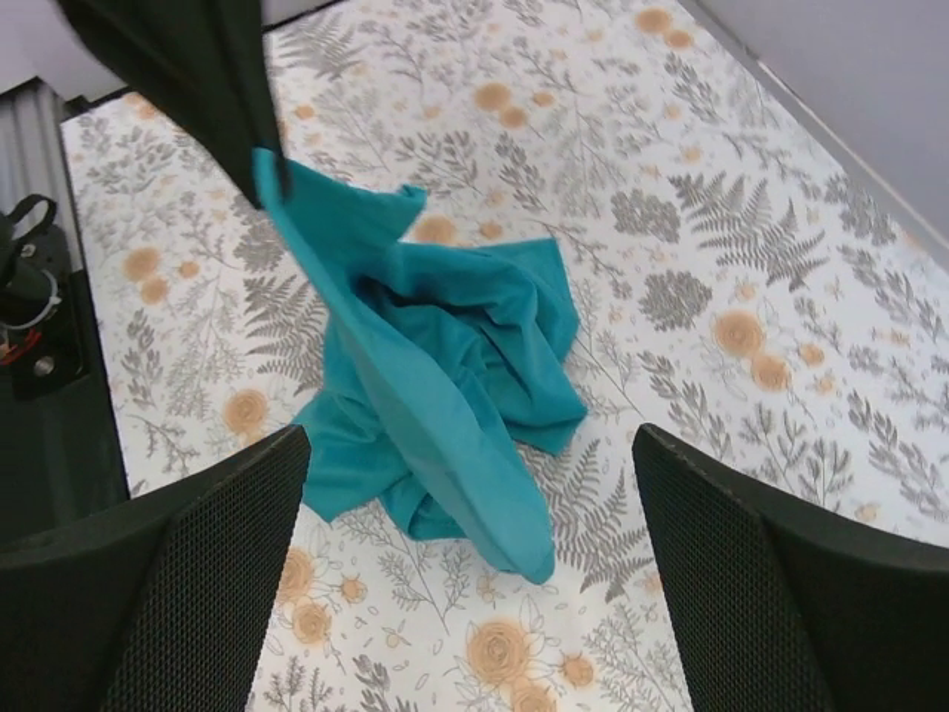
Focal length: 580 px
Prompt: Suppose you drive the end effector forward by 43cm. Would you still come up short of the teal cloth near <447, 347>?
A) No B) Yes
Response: A) No

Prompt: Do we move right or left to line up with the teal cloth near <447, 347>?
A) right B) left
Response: B) left

